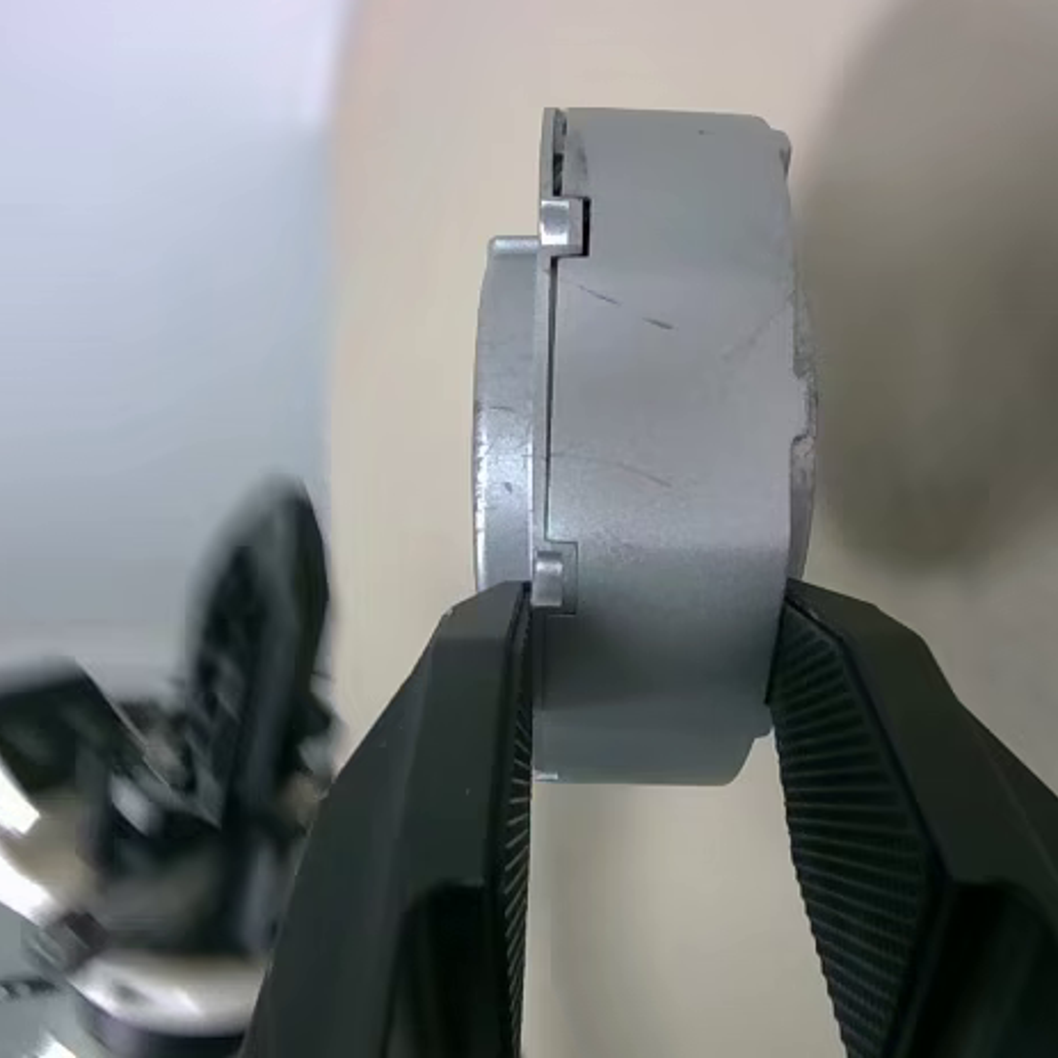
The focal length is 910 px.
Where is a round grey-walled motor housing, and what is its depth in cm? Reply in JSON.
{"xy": [645, 362], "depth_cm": 9.1}
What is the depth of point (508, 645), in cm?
7.7
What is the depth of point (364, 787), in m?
0.067
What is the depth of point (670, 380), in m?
0.090
